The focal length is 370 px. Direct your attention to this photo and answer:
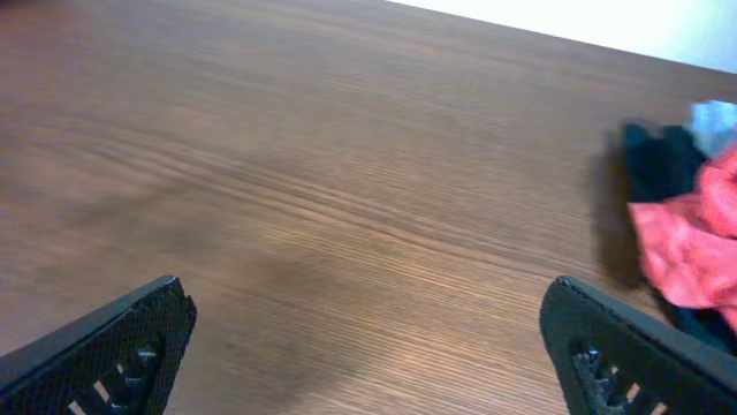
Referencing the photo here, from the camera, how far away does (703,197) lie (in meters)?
0.241

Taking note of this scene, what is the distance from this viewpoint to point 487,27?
1.742ft

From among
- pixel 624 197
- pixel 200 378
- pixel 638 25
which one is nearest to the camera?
pixel 200 378

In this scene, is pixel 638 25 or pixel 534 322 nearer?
pixel 534 322

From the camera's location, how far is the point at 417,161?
0.335 m

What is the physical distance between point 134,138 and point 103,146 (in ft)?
0.079

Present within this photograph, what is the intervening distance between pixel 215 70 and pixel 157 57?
0.229 feet

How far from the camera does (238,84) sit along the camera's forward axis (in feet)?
1.262

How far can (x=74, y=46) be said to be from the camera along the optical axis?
0.400m

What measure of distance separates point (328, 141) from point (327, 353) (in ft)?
0.623

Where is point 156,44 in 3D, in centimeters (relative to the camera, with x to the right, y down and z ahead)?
(-23.6, -18.2, 41.8)

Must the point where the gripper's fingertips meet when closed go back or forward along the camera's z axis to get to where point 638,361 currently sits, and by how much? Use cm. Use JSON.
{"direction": "back", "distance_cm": 2.4}

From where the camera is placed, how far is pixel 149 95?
1.179ft

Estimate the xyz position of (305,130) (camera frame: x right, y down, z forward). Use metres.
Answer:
(-0.055, -0.070, 0.348)

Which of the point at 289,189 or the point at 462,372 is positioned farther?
the point at 289,189

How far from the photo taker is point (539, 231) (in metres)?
0.298

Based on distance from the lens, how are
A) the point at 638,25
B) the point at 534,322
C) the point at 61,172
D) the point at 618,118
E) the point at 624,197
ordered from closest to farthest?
the point at 534,322, the point at 61,172, the point at 624,197, the point at 618,118, the point at 638,25

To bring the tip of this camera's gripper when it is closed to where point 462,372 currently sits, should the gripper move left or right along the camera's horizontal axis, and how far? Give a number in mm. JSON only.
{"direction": "right", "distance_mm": 58}

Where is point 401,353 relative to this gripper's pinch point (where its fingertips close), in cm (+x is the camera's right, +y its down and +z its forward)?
(2.2, 5.4, 13.0)

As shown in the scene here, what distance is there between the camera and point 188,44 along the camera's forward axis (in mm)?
424

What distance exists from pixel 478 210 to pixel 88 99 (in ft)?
1.211

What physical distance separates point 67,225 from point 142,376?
0.242 metres

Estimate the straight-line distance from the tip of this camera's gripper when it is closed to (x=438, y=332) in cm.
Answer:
15.5

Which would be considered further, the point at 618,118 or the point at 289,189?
the point at 618,118

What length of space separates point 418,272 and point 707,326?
184 mm

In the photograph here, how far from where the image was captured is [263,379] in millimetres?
208

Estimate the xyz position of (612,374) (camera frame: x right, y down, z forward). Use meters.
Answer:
(0.057, 0.038, 0.085)
